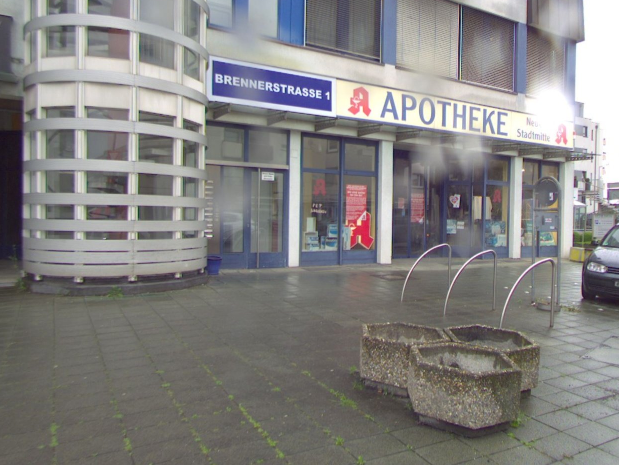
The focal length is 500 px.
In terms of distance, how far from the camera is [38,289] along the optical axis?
773 cm

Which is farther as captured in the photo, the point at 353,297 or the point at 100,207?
the point at 100,207

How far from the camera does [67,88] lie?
7.60 meters

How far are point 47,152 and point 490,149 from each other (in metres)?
11.0

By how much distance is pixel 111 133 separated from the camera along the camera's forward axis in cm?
878

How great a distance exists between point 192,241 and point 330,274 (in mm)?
3066

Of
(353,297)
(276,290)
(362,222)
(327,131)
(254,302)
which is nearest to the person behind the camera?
(254,302)

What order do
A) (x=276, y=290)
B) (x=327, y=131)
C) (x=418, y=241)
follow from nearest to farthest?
(x=276, y=290)
(x=327, y=131)
(x=418, y=241)

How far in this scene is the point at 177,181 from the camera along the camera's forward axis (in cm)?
820

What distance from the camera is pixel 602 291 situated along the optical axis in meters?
8.04

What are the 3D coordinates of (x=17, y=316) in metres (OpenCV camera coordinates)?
(-3.46, 0.95, 6.25)

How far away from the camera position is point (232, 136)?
40.4 feet

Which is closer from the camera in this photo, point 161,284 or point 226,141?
point 161,284

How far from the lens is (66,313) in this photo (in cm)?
643

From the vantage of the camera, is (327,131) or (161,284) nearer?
(161,284)

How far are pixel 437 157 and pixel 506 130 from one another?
2.13 meters

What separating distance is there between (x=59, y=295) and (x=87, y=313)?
4.03 ft

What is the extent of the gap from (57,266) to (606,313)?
827 centimetres

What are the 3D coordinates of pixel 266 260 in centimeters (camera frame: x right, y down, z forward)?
(-92, 60, 1121)

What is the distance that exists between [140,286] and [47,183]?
8.90ft

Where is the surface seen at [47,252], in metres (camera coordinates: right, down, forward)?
(-4.48, 0.33, 8.96)

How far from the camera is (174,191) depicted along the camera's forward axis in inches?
323

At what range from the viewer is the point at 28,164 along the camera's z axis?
7946 millimetres
